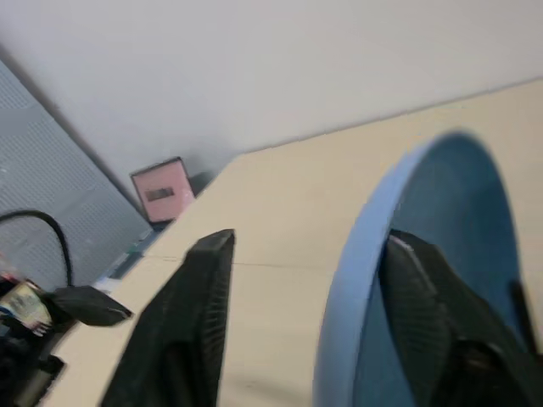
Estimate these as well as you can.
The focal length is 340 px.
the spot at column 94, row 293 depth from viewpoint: 18.5 centimeters
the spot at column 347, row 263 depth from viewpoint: 9.3 centimeters
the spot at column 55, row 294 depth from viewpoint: 19.5 centimeters
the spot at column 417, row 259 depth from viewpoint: 7.6 centimeters
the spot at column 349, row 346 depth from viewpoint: 8.1 centimeters
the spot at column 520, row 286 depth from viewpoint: 19.9 centimeters
